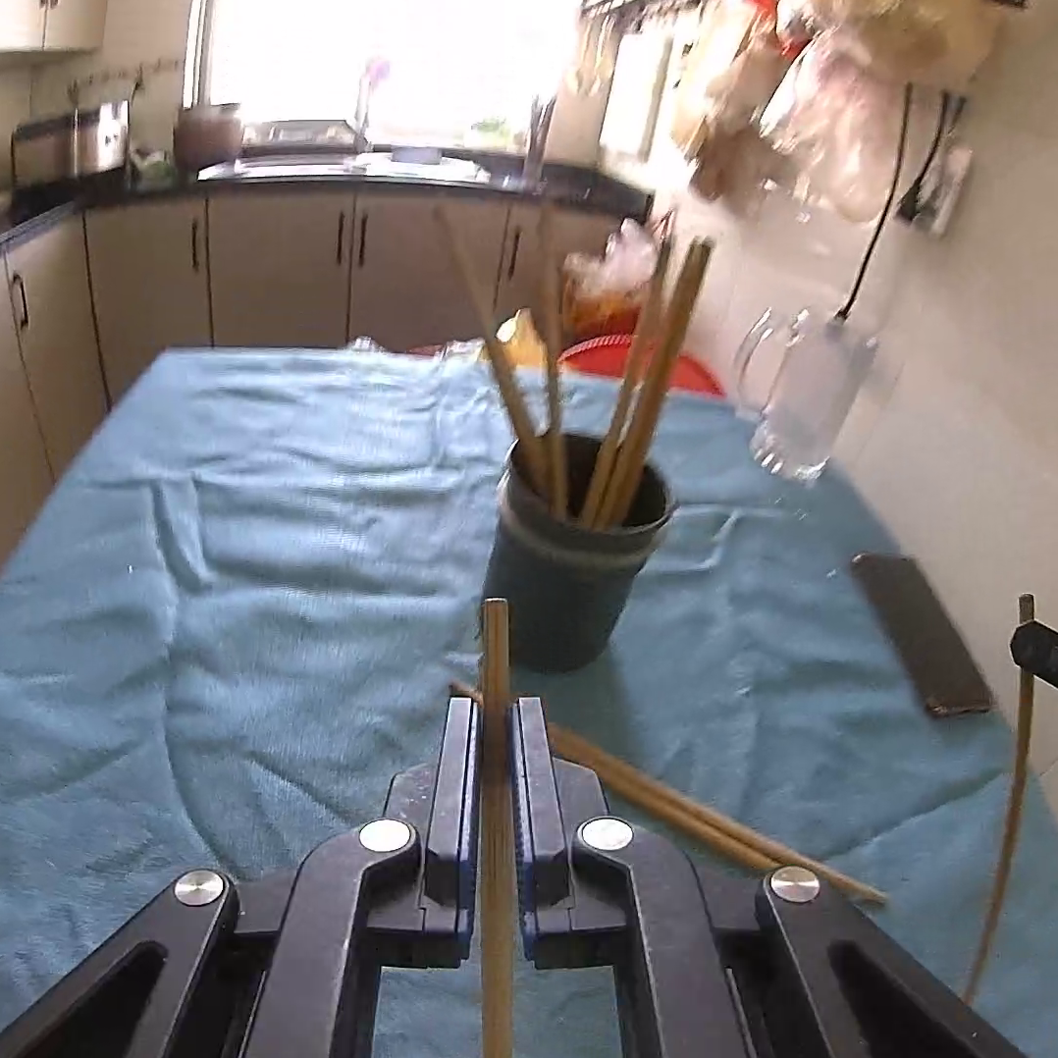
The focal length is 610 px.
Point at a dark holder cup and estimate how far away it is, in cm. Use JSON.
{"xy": [562, 576], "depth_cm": 26.7}
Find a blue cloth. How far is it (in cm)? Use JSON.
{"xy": [225, 634], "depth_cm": 29.3}
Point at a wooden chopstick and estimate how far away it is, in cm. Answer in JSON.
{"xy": [732, 838], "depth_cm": 24.9}
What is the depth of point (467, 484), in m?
0.425
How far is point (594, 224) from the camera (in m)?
1.288
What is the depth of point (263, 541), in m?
0.349
